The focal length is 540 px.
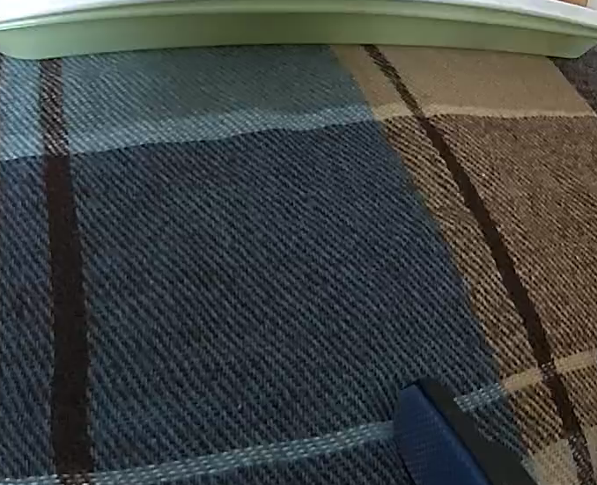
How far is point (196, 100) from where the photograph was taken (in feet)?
0.539

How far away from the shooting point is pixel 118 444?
0.102 m

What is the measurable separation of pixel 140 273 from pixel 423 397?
7.1 centimetres

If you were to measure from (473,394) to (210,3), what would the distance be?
0.417 ft

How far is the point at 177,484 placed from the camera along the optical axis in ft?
0.328

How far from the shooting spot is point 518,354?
135 mm

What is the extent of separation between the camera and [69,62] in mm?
166

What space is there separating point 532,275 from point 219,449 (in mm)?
102

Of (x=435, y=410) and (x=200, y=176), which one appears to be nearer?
(x=435, y=410)

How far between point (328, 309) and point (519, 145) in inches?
4.14

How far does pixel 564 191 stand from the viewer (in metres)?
0.178

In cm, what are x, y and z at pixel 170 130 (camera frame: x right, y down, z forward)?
(-3.7, -3.3, 15.5)

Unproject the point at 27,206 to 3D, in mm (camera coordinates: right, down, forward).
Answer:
(-71, -10, 130)

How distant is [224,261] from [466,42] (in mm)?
148

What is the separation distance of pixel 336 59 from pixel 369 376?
0.118 metres

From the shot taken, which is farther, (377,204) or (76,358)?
(377,204)

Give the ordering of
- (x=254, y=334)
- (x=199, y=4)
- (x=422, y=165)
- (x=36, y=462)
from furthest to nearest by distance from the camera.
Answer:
(x=422, y=165)
(x=199, y=4)
(x=254, y=334)
(x=36, y=462)

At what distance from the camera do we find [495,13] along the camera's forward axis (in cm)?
17.7

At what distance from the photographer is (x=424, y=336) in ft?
0.435

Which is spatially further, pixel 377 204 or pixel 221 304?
pixel 377 204

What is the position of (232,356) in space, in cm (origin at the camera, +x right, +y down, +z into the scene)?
(-1.4, 2.6, 11.9)

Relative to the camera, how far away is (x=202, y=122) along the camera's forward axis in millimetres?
159

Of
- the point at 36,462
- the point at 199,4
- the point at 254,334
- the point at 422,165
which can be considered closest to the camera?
the point at 36,462
